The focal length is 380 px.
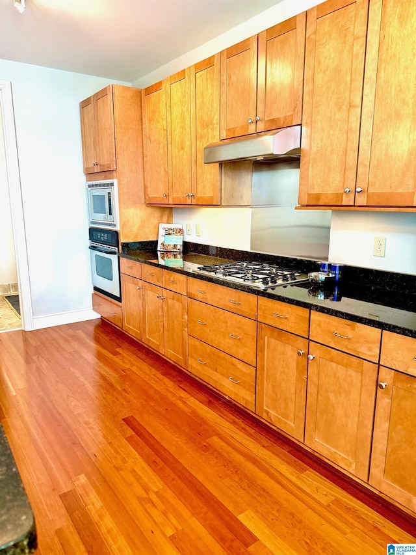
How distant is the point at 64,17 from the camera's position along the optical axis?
2732mm

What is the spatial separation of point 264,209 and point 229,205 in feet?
0.92

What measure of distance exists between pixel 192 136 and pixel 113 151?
973mm

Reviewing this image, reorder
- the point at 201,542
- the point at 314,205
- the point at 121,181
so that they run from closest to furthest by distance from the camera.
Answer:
the point at 201,542, the point at 314,205, the point at 121,181

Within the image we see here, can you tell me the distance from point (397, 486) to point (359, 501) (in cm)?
24

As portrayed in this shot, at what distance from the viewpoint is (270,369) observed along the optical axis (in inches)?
87.2

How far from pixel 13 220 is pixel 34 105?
1182mm

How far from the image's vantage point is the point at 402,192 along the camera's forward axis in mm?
1753

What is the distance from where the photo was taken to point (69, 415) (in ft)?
8.31

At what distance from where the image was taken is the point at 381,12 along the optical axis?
1.71 meters

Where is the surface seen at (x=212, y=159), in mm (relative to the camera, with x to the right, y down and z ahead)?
(34, -812, 2645)

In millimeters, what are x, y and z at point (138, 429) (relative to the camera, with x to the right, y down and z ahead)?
(-429, 943, 2377)

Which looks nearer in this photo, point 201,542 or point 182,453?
point 201,542

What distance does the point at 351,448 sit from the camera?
182 cm

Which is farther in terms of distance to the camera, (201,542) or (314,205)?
(314,205)

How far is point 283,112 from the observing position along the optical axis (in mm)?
2246

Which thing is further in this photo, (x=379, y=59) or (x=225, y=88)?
(x=225, y=88)

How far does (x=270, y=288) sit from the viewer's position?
7.22ft

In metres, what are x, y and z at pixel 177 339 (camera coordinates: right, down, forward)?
(-0.24, 0.50, 3.06)

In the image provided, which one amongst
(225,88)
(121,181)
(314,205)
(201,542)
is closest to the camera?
(201,542)

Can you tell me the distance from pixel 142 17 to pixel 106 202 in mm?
1655

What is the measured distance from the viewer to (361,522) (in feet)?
5.57

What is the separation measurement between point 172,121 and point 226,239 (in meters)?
1.08
